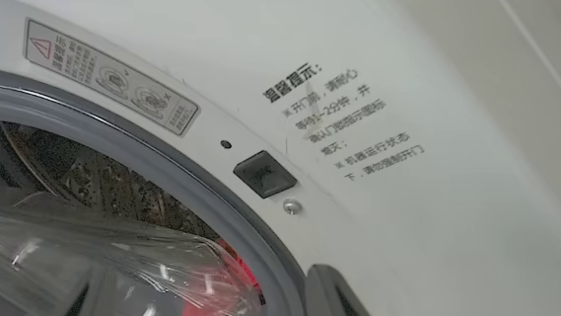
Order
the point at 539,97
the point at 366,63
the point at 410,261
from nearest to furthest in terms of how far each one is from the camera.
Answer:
the point at 366,63 < the point at 539,97 < the point at 410,261

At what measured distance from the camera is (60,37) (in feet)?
0.653

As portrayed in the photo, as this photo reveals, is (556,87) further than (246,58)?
Yes

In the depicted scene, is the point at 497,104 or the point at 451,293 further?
the point at 451,293

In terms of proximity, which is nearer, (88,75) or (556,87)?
(556,87)

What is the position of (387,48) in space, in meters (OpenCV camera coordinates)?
(0.027, -0.028, 0.139)

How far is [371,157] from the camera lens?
0.167 m

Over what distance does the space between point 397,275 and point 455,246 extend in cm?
3.2

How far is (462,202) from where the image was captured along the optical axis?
168 millimetres

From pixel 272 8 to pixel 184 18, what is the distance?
28 mm

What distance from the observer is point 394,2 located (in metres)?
0.133

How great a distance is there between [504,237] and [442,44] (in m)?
0.072

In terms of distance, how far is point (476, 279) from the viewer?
0.635 feet

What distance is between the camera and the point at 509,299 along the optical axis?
0.195m

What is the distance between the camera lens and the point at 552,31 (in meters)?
0.193

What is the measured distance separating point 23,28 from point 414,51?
161mm

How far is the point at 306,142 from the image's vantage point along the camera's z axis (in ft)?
0.560

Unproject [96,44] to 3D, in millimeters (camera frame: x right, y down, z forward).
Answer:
(-75, -46, 196)

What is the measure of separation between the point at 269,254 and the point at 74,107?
128mm

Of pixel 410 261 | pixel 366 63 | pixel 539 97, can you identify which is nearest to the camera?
pixel 366 63

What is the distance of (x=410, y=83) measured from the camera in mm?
144

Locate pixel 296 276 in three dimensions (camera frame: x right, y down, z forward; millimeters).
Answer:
(9, 67, 277)
